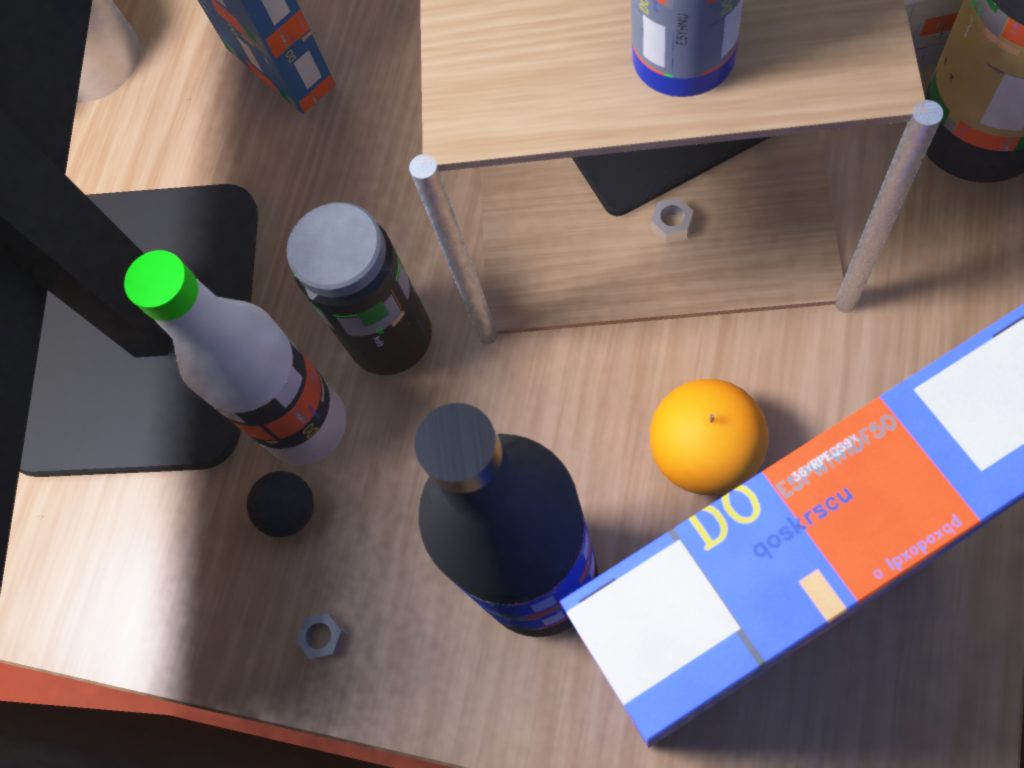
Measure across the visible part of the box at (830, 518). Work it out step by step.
Real size ≈ 5.6 cm
Opposite edges: (789, 454), (880, 595)
Size in the image = √((880 - 789)² + (595 - 454)²) = 168 px
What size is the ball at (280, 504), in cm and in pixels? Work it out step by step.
Real size ≈ 4.2 cm
Opposite edges: (246, 504), (313, 504)
Size in the image = 313 - 246 = 67 px
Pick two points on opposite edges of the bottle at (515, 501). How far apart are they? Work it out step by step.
Real size ≈ 7.4 cm
Opposite edges: (449, 577), (556, 456)
Size in the image = √((556 - 449)² + (577 - 456)²) = 162 px
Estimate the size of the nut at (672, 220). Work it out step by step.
Real size ≈ 3.0 cm
Opposite edges: (672, 199), (672, 241)
Size in the image = 241 - 199 = 42 px
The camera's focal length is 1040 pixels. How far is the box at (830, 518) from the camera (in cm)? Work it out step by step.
Distance = focal length × real size / size in the image = 1040 × 5.6 / 168 = 34.7 cm
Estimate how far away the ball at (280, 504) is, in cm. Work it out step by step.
Distance = focal length × real size / size in the image = 1040 × 4.2 / 67 = 65.2 cm
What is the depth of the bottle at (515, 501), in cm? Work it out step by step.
Distance = focal length × real size / size in the image = 1040 × 7.4 / 162 = 47.5 cm
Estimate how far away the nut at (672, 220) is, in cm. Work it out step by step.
Distance = focal length × real size / size in the image = 1040 × 3.0 / 42 = 74.3 cm
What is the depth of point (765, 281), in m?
0.700
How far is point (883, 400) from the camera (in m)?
0.370
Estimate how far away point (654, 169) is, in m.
0.729
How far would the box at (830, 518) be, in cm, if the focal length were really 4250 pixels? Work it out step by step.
Distance = focal length × real size / size in the image = 4250 × 5.6 / 168 = 141.7 cm
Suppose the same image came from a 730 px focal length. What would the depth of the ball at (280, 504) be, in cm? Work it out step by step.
Distance = focal length × real size / size in the image = 730 × 4.2 / 67 = 45.8 cm
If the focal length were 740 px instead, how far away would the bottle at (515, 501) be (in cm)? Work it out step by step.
Distance = focal length × real size / size in the image = 740 × 7.4 / 162 = 33.8 cm
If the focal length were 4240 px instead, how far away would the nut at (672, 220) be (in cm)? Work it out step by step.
Distance = focal length × real size / size in the image = 4240 × 3.0 / 42 = 302.9 cm
